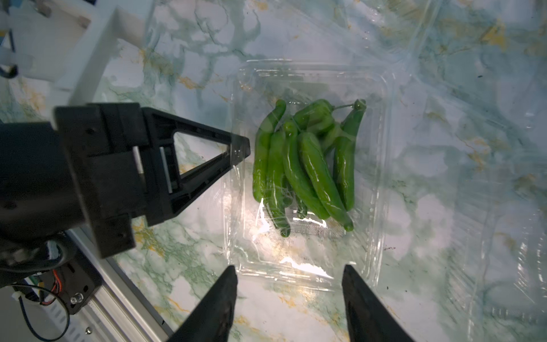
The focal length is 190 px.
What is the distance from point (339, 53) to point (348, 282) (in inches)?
7.87

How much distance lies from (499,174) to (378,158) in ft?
0.37

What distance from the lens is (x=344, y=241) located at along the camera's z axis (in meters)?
0.21

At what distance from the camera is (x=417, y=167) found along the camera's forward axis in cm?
19.6

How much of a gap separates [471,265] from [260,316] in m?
0.23

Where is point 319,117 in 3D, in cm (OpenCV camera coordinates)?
(3.5, -4.4, 18.0)

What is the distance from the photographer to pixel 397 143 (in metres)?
0.20

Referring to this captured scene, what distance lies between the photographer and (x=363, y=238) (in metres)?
0.21

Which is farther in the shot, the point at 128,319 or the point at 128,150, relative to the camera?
the point at 128,319

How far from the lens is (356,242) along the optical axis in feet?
0.68

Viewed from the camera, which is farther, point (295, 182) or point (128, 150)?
point (295, 182)

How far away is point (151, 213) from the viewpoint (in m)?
0.12

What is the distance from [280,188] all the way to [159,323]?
0.898 feet

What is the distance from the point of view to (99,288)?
283 millimetres

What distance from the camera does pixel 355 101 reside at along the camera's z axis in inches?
7.85

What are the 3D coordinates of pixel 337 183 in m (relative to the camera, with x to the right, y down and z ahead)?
(0.051, 0.013, 0.177)

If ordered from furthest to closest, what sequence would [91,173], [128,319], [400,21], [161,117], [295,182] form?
[128,319] → [400,21] → [295,182] → [161,117] → [91,173]
